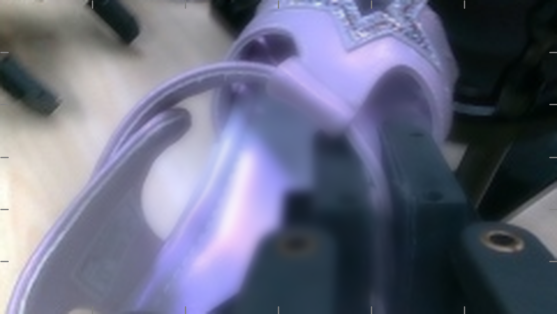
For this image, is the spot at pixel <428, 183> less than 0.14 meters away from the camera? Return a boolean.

true

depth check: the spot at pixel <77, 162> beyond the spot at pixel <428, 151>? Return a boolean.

true

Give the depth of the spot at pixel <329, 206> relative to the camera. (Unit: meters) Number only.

0.079

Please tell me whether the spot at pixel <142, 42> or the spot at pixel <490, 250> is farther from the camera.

spot at pixel <142, 42>

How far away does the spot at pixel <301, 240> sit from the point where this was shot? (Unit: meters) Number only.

0.073

